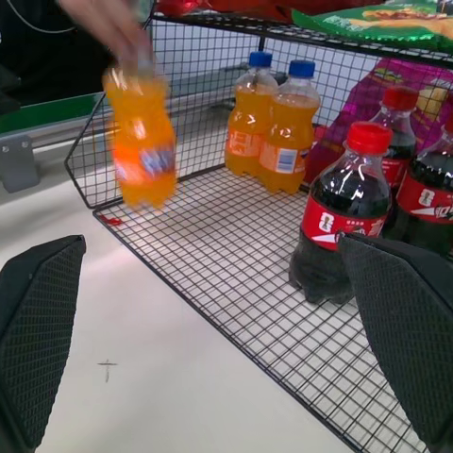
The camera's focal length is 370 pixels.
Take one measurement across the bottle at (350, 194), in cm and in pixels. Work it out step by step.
Actual size ≈ 15.0 cm
Endpoints: (322, 300), (370, 123)
Size in the image = √((370 − 322)² + (300 − 123)²) = 183 px
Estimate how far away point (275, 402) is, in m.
0.251
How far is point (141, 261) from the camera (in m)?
0.365
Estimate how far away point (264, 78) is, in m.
0.457
